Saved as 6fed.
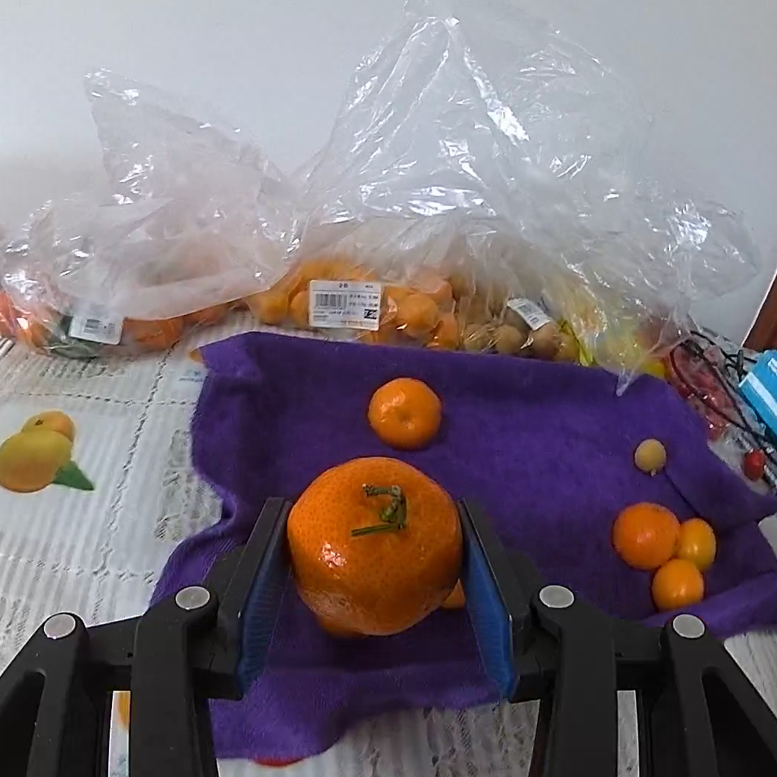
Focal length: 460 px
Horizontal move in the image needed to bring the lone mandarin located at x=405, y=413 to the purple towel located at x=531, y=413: right.
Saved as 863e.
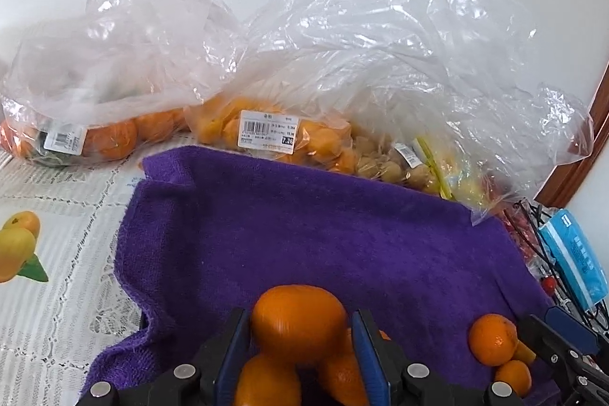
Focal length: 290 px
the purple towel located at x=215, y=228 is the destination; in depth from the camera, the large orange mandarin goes farther
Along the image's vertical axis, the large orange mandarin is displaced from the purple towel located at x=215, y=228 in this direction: down.
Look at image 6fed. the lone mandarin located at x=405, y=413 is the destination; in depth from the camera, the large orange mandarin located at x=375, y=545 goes farther
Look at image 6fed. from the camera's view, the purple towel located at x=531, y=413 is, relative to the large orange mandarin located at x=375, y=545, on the right.
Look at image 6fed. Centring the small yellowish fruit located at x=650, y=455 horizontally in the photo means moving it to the left.
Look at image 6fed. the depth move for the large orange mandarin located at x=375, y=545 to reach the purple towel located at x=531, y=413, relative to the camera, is farther
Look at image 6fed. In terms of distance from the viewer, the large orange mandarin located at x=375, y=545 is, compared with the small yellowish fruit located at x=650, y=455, closer.
